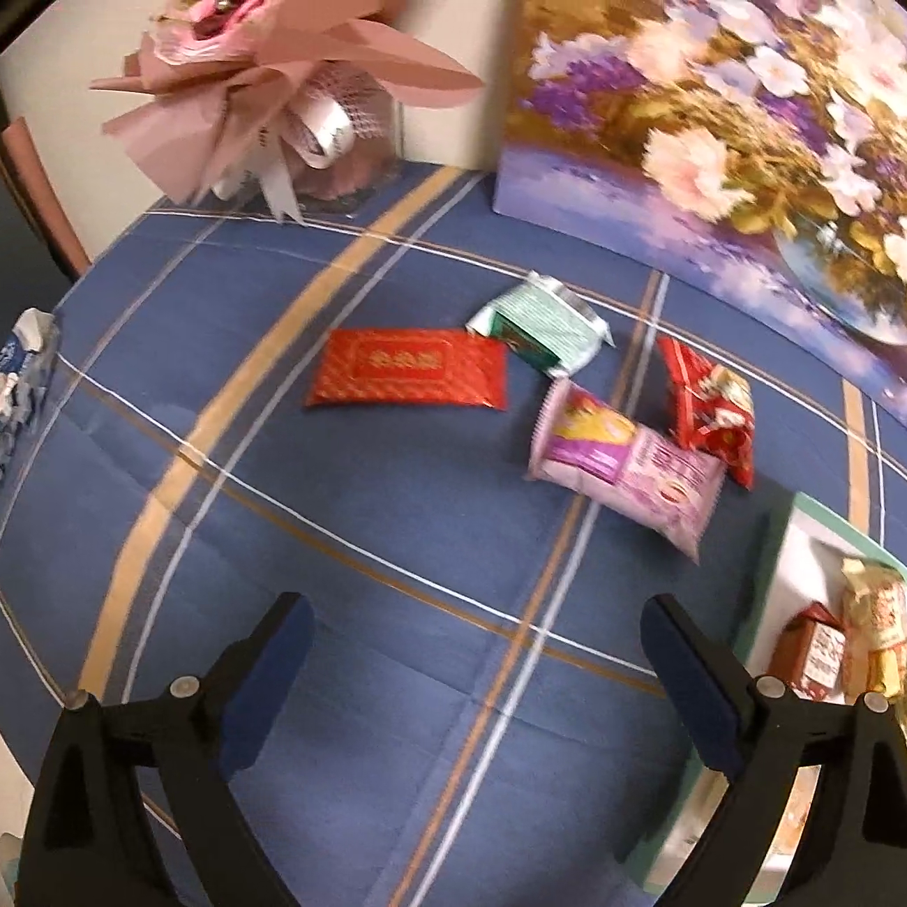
1. When the crinkled red wrapper near (407, 363) and the purple packet near (586, 448) are slid together sideways, which edge of the crinkled red wrapper near (407, 363) makes contact, right or left?
a: left
b: right
b
2. Is the crinkled red wrapper near (407, 363)'s center x pixel coordinate less than the red packet near (714, 417)'s?
a: yes
b: no
a
